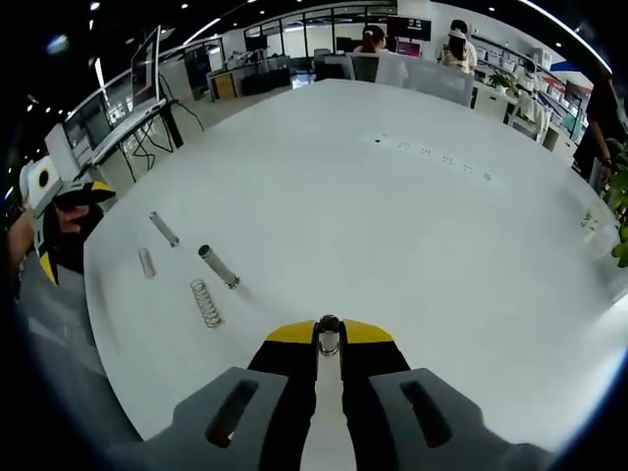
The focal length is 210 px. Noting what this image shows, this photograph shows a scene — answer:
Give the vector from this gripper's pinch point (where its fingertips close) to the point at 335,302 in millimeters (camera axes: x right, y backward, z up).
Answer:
(8, -47, 1)

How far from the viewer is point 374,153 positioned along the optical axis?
32.1 centimetres

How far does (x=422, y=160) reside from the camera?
30.4cm

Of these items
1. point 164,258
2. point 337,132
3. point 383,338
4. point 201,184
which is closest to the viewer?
point 383,338

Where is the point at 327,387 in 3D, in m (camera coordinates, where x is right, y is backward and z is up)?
(0.004, -0.127, -0.118)

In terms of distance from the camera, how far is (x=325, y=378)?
5.18 inches

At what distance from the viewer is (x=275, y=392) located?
4.9 cm

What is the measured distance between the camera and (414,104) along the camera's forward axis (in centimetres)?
52.8

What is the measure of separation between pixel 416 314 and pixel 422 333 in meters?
0.018

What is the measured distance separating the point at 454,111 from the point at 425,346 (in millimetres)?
737

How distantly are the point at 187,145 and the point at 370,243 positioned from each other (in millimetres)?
546

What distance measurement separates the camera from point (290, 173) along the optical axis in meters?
0.300

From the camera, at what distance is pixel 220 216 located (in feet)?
0.832

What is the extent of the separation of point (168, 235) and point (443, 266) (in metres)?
0.322

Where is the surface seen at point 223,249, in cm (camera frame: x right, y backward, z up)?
(-11.2, -21.8, -2.0)

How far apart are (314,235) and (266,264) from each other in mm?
58

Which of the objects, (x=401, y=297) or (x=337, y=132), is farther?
(x=337, y=132)

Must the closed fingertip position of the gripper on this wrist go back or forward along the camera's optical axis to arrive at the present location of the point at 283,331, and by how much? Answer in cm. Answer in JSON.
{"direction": "back", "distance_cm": 3.0}

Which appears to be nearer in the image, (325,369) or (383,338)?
(383,338)

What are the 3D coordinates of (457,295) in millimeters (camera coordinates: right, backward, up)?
(130, -161, -61)

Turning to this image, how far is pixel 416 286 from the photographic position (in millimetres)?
174

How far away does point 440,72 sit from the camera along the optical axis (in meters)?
0.570

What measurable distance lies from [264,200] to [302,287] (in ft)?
0.440

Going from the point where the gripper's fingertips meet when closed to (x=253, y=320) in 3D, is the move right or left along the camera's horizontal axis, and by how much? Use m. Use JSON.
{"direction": "left", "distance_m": 0.064}

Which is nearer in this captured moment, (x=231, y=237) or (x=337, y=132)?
(x=231, y=237)

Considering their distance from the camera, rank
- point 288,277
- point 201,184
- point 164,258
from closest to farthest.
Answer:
point 288,277
point 164,258
point 201,184

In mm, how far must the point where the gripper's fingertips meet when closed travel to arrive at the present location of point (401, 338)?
70
